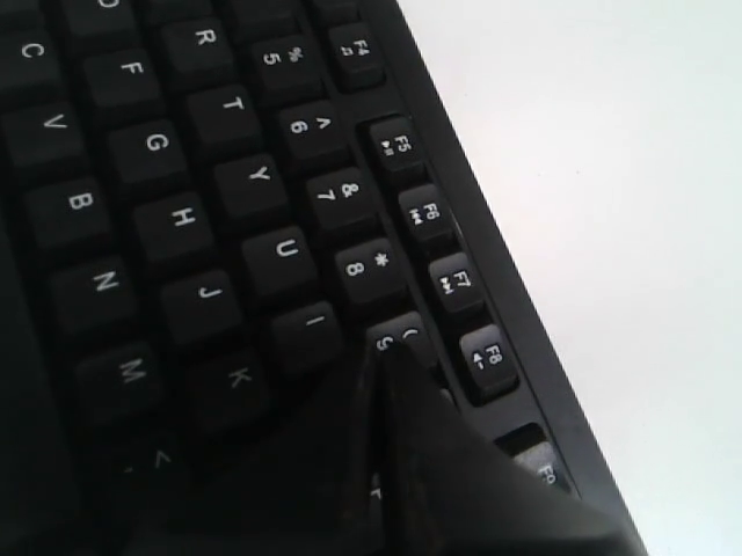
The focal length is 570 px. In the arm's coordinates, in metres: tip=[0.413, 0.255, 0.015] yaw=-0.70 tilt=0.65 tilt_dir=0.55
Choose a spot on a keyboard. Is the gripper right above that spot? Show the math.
Keyboard: at (240, 194)
Where the gripper would land: (369, 413)
Gap right in the picture ≈ -0.031 m
Gap up in the picture ≈ 0.049 m
Picture right, in the arm's axes = (cos(yaw), sin(yaw)) = (cos(-0.70), sin(-0.70)) = (0.765, -0.644)
Picture up, in the arm's axes = (-sin(yaw), cos(yaw)) = (0.644, 0.765)
Move = gap right · picture right + gap up · picture up = -0.031 · (0.765, -0.644) + 0.049 · (0.644, 0.765) = (0.008, 0.057) m
Target = tip + move = (0.413, 0.255) + (0.008, 0.057) = (0.421, 0.312) m
Length of the move = √(0.008² + 0.057²) = 0.058 m
Lined up (within 0.02 m)? 0.058 ≥ 0.02, so no
